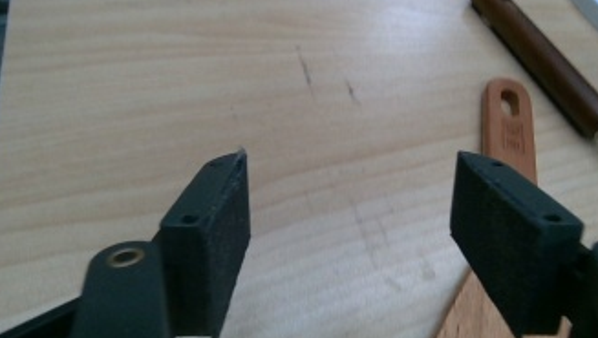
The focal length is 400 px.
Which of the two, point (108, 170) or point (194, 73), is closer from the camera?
point (108, 170)

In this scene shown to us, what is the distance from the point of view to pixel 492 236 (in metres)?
0.08

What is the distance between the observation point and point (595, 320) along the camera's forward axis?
6.3 cm

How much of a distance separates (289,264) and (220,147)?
0.211 ft

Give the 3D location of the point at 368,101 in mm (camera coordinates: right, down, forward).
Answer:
(37, -36, 210)

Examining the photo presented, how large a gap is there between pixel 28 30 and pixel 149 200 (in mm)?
129

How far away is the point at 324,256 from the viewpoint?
163mm

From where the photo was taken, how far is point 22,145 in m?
0.18

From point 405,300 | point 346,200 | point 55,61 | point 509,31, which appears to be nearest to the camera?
point 405,300

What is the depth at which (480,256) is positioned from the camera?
90 millimetres

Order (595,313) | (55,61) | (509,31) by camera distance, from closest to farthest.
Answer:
(595,313)
(55,61)
(509,31)

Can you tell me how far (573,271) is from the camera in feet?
0.23

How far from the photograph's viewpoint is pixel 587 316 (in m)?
0.07

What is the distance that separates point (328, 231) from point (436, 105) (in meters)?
0.10

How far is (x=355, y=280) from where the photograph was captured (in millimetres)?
159

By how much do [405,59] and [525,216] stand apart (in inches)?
6.86

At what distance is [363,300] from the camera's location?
0.511ft

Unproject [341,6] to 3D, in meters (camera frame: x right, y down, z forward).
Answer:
(0.027, -0.104, 0.250)

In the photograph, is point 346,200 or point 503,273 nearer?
point 503,273

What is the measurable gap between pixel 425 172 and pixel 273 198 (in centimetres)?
7.4

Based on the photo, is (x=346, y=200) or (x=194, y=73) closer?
(x=346, y=200)

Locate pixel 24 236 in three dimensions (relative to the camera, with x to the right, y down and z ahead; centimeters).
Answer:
(-10.7, 2.6, 15.8)

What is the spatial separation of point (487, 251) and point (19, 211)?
17.3 centimetres
